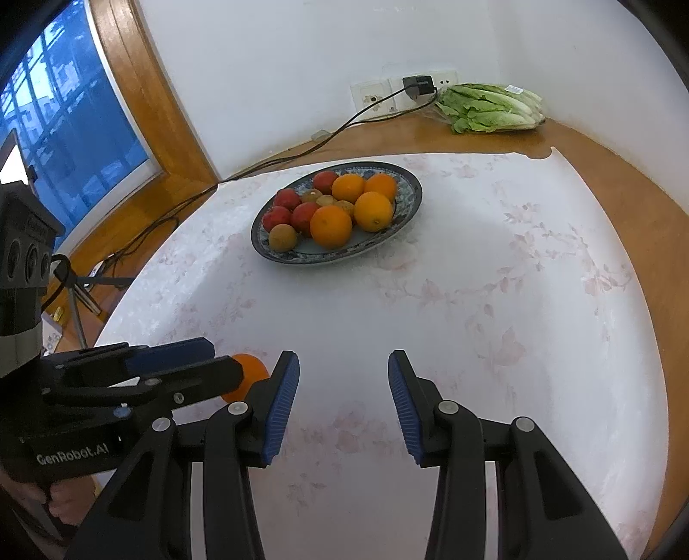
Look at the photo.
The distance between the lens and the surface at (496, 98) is 312 mm.
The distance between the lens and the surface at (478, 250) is 189 mm.
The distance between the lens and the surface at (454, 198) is 239 mm.
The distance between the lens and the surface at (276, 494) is 117 mm.
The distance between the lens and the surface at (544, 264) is 160 mm.
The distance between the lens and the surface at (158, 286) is 286 mm.
